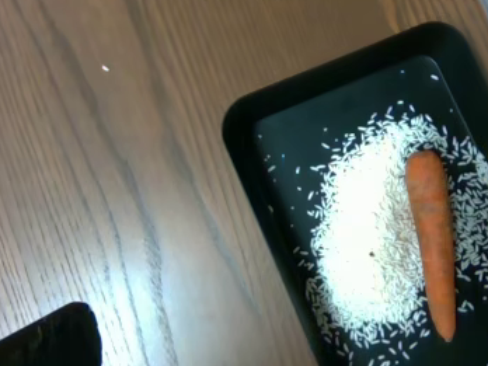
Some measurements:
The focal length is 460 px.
**Question:** my fingertips and the black tray at (289, 117), less than 20in apart? (yes/no)
**Answer:** Yes

**Question:** Tell me the sideways distance I'd have to cover to line up with the carrot at (427, 178).
**Answer:** It's 3.3in right.

